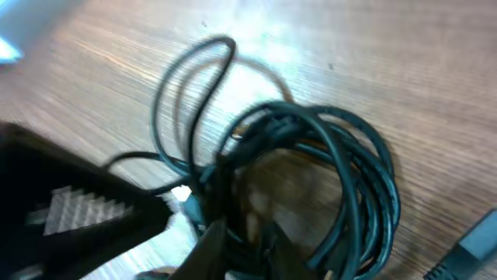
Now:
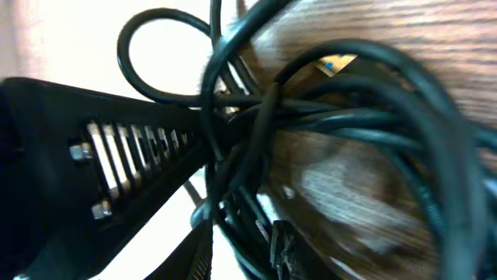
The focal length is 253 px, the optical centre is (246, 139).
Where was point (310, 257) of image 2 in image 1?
on the gripper
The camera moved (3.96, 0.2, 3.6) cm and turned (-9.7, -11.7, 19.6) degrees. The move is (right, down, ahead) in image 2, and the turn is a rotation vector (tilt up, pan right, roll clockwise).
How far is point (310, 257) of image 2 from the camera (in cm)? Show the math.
Same point in image 1: it moves with the camera, so can't triangulate
Depth ≈ 6.4 cm
